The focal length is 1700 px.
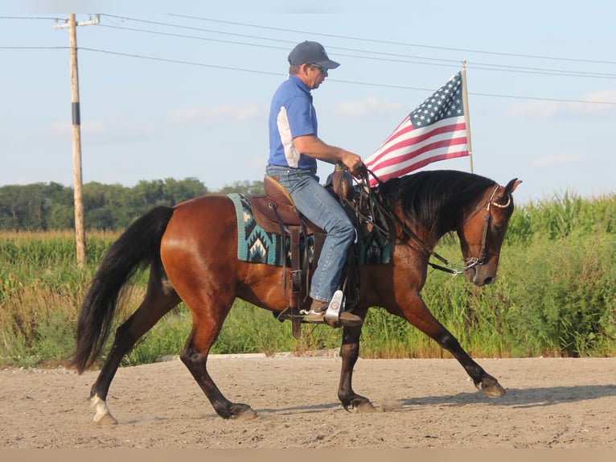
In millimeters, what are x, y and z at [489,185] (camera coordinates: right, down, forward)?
(1638, -410, 15367)

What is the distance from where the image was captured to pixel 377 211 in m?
15.0

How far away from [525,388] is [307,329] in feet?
24.5

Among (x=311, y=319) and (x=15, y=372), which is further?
(x=15, y=372)

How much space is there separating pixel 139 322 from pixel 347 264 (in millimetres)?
1986

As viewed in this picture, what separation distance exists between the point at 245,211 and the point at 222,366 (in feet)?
23.8

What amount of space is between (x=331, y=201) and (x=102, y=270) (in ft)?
6.70

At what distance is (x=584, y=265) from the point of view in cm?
2358

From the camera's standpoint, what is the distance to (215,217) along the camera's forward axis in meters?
14.2

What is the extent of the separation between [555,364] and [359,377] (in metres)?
2.82

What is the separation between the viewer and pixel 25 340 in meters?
24.6

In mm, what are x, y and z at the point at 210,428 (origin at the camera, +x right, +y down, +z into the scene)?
(-769, 1555, 13398)

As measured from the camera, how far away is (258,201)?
14.4m

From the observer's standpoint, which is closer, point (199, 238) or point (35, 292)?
point (199, 238)

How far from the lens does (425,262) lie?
49.4ft

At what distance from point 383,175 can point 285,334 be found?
5291 mm

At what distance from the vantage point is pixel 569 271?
77.1 feet

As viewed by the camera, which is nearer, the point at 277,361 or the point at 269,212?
the point at 269,212

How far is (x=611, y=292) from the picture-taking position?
2292cm

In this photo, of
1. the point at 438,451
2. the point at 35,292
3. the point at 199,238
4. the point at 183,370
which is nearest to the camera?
the point at 438,451

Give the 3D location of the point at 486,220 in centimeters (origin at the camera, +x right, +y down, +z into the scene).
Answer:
(159, -9, 1510)

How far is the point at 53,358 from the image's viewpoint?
23.1 metres

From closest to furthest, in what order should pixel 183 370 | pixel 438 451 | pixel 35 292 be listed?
pixel 438 451
pixel 183 370
pixel 35 292
